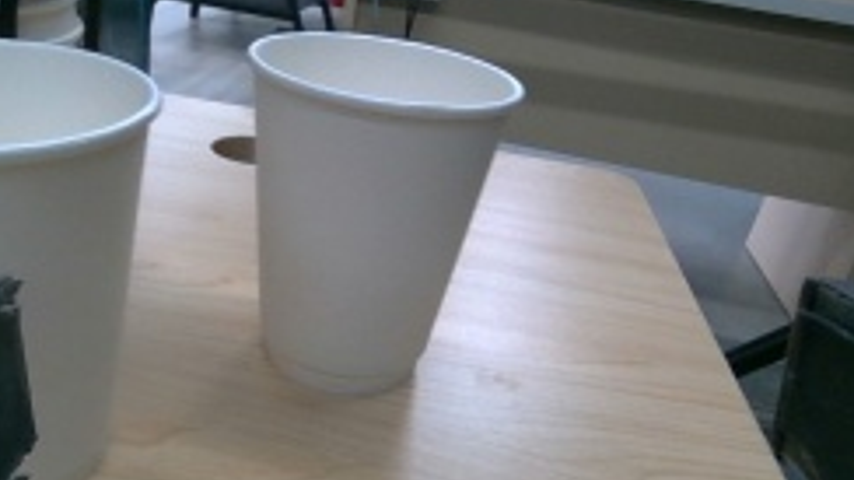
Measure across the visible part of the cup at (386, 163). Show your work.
Real size ≈ 12.7 cm
Endpoints: (386, 40), (386, 387)
Size in pixels = 387 - 40 = 347 px
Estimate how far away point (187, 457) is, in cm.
23.2
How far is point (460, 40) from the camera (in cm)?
159.5
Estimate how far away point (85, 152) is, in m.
0.16
